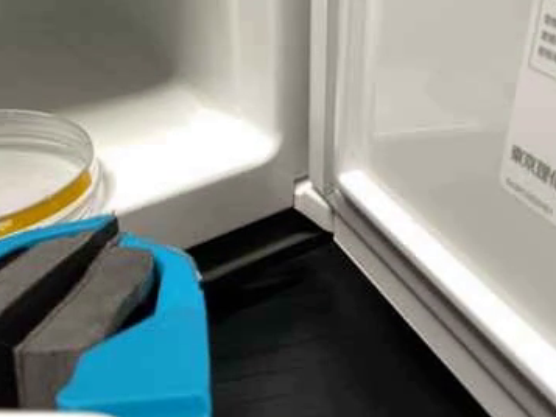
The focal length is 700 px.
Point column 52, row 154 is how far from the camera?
335mm.
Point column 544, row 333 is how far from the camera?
221mm.
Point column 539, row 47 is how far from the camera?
185mm.
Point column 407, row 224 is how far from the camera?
287mm.
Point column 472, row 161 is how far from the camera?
231mm.
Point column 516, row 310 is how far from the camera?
232mm.
